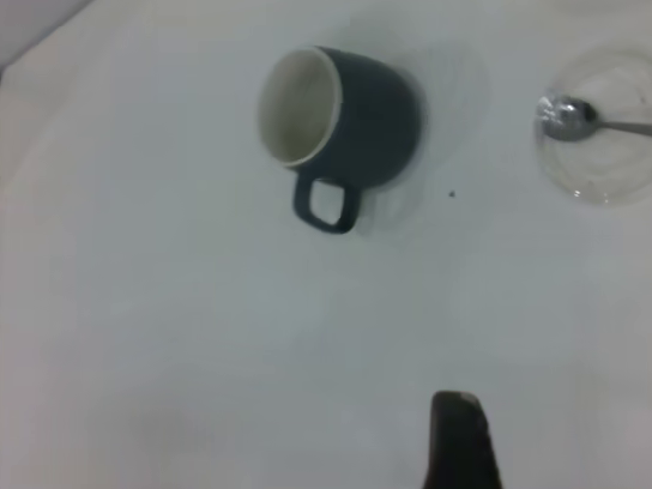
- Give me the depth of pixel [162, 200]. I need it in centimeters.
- The depth of pixel [162, 200] is 69.6 cm.
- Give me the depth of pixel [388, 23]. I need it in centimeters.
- The depth of pixel [388, 23] is 52.0 cm.
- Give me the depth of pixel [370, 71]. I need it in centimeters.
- The depth of pixel [370, 71] is 46.6 cm.
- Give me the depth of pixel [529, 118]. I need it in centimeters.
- The depth of pixel [529, 118] is 44.3 cm.
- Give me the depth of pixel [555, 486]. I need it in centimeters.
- The depth of pixel [555, 486] is 42.0 cm.
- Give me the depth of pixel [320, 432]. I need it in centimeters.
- The depth of pixel [320, 432] is 54.2 cm.
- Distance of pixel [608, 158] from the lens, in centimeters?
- From where the picture was taken, pixel [608, 158] is about 40.9 cm away.
